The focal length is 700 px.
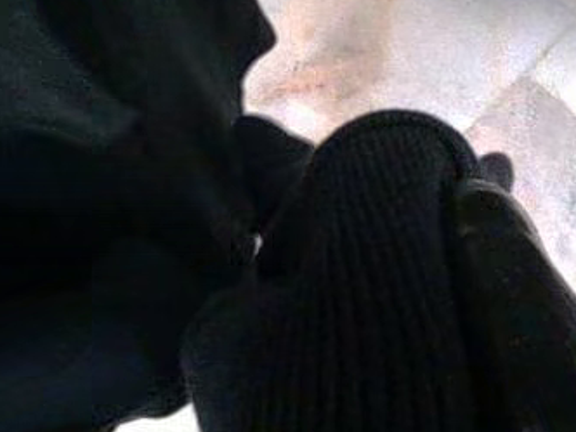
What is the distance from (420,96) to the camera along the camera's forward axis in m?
0.69

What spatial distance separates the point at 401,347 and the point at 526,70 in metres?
0.69

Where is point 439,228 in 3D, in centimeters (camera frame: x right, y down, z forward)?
(1.5, 0.1, 6.8)

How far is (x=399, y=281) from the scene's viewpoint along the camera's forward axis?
0.196ft

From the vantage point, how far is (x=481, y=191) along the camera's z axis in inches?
2.87

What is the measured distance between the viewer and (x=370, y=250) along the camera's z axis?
0.204 ft

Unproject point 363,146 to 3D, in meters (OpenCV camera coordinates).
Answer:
(0.008, -0.008, 0.077)

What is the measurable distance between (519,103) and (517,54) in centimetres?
4.9

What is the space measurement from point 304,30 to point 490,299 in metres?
0.66

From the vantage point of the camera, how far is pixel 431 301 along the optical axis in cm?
5.9

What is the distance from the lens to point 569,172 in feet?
2.21

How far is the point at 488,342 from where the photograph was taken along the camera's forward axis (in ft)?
0.19

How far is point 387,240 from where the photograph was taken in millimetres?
63

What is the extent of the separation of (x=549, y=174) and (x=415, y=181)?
25.55 inches

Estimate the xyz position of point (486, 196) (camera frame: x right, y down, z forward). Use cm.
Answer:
(2.1, -0.2, 7.2)

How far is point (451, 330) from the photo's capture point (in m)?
0.06

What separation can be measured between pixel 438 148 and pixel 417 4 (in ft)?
2.17
